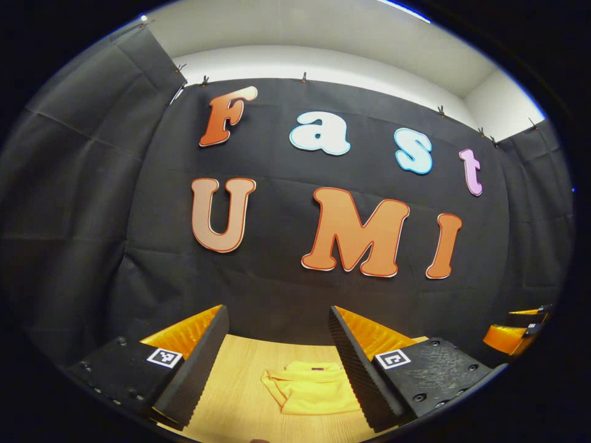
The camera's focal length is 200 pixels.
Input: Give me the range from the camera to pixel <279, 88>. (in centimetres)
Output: around 74.5 centimetres
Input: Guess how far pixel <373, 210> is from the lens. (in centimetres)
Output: around 66.3 centimetres
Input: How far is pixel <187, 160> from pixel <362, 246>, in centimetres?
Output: around 83.6 centimetres
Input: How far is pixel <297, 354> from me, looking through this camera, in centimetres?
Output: around 60.3 centimetres
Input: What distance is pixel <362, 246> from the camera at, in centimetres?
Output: around 64.6 centimetres
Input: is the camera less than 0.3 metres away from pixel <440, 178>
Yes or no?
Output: no
